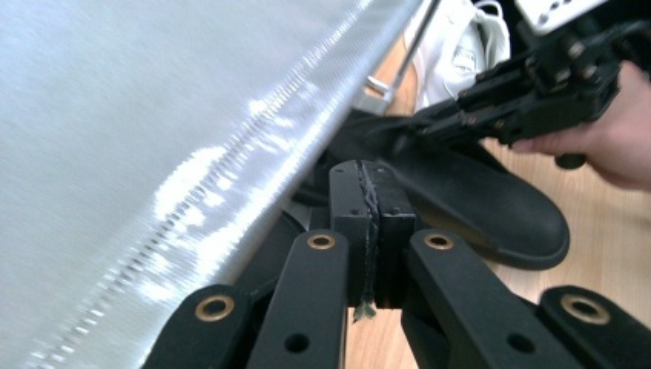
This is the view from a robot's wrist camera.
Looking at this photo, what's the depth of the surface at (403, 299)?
Approx. 8.4 cm.
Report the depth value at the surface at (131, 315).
Approx. 8.8 cm.
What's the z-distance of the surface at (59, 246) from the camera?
Approx. 9.5 cm.
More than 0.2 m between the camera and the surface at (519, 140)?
Yes.
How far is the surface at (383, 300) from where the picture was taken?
Approx. 8.5 cm.
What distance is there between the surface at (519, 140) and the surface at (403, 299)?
Approx. 22.6 cm.
